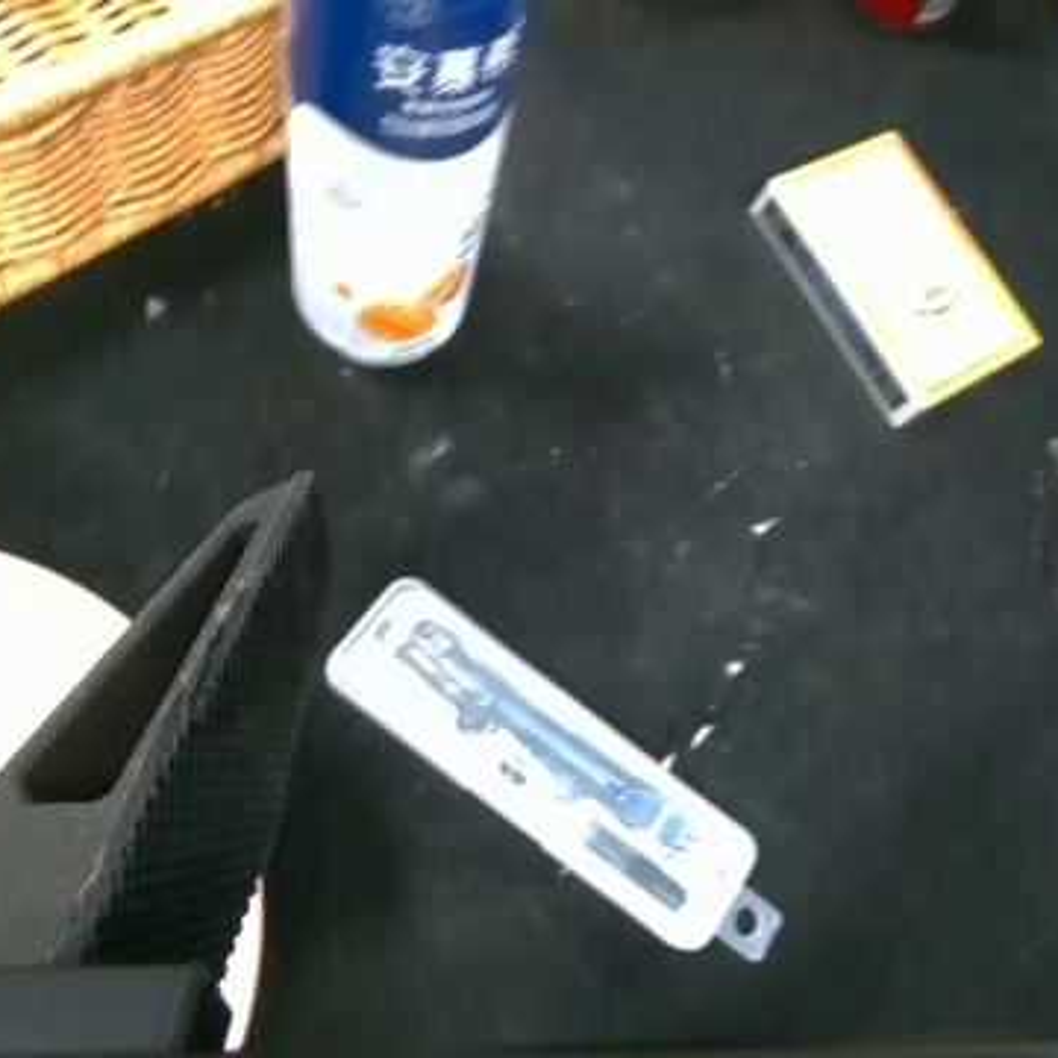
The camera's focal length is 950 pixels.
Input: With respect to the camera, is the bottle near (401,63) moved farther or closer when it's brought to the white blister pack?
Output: farther
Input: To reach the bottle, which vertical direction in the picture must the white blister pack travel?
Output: up
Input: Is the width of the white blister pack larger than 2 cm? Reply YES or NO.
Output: YES
